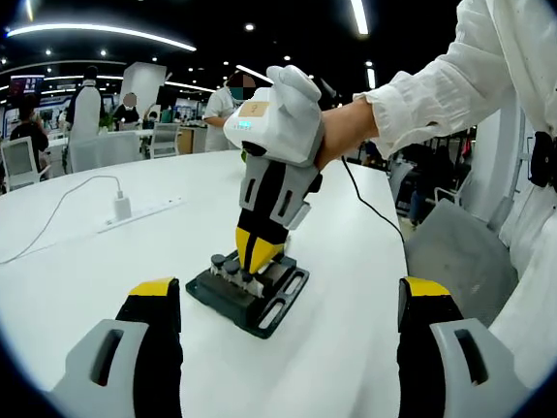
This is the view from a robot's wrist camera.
depth of pixel (205, 311)
Answer in cm.

23 cm

From this vantage point, how far off is the power strip at (141, 211) (cm)?

43 cm

Length of the straight line joining the power strip at (141, 211) and the vise at (275, 307) (cm)?

40 cm

distance from camera to pixel (419, 85) (cm)?

16 cm

So is the vise at (275, 307) further from the camera than 20 cm, would you say? Yes or no?

Yes

